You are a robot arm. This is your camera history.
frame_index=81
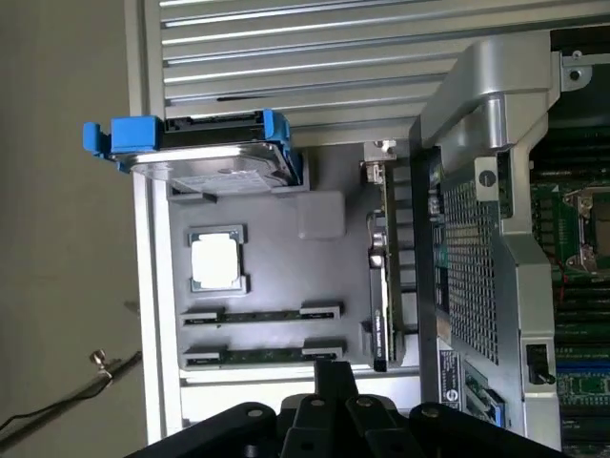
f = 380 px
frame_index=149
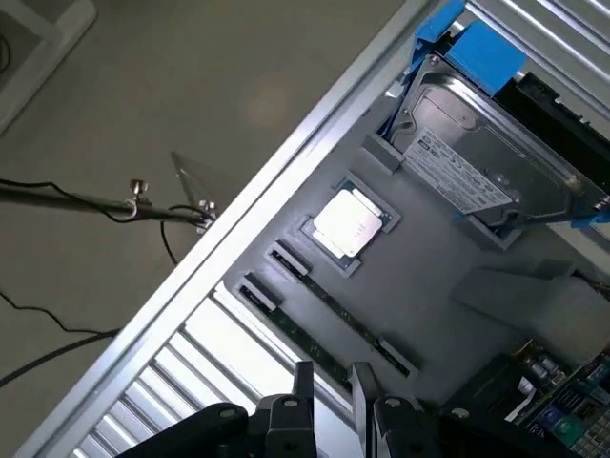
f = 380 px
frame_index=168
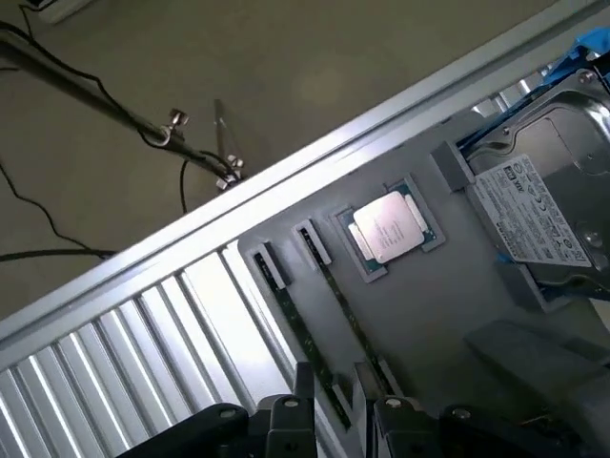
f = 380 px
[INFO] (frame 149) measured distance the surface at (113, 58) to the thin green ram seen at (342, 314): 1.341 metres.
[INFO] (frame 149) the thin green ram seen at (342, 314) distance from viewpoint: 0.286 metres.
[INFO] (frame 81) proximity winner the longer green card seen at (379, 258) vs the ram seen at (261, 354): The longer green card.
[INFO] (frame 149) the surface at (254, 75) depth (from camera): 1.192 metres.
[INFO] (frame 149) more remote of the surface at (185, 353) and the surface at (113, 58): The surface at (113, 58).
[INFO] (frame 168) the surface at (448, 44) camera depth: 1.119 metres.
